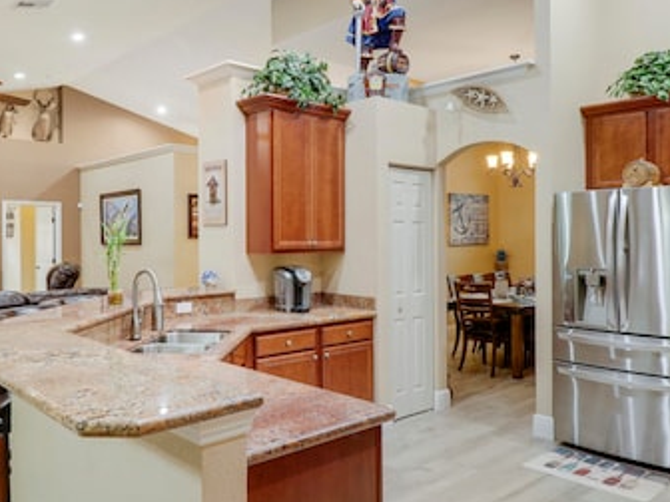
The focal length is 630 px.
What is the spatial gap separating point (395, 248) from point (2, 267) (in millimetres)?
7952

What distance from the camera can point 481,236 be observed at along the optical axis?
10090mm

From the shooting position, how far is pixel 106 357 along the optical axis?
1890mm

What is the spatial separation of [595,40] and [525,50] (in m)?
2.86

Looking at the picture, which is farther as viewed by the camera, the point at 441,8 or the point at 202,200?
the point at 441,8

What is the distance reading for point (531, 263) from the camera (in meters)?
10.2

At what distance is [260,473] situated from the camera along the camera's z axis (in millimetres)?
1662

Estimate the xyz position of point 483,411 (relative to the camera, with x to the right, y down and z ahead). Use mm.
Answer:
(1245, 1341, 5340)

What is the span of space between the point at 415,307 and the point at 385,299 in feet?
1.33

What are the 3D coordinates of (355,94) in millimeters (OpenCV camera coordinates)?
(172, -1291, 5162)

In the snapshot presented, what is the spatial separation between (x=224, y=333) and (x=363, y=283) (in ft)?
4.84

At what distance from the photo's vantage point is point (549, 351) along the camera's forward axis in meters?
4.67

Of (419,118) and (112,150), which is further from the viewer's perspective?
(112,150)

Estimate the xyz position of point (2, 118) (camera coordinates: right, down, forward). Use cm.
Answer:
(-552, -221, 1043)

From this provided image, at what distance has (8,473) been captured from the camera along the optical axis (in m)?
2.65

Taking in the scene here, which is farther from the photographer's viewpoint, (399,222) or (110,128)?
(110,128)

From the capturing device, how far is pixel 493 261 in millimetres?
10275

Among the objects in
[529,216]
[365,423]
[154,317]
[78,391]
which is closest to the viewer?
[78,391]

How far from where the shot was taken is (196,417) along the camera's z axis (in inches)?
51.0

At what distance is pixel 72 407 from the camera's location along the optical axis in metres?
1.33

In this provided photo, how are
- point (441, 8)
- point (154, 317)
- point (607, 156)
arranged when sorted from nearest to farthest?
point (154, 317)
point (607, 156)
point (441, 8)

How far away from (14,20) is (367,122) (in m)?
3.74

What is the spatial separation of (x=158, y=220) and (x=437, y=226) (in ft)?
17.5
